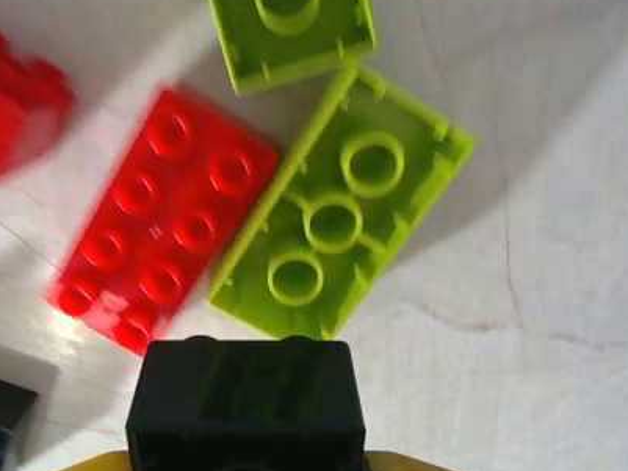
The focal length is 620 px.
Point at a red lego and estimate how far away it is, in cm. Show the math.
Position in the image: (166, 219)
Edges: (93, 329), (228, 116)
Size in pixels = √((228 − 93)² + (329 − 116)²) = 252 px
Real size ≈ 6.3 cm
Depth = focal length × real size / size in pixels = 620 × 6.3 / 252 = 15.5 cm
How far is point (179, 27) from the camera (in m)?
0.149
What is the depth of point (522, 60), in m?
0.146
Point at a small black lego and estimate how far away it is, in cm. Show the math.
Position in the image: (245, 459)
Edges: (128, 453), (363, 458)
Size in pixels = √((363 − 128)² + (458 − 453)²) = 235 px
Real size ≈ 3.0 cm
Depth = focal length × real size / size in pixels = 620 × 3.0 / 235 = 7.9 cm
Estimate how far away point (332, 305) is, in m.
0.149
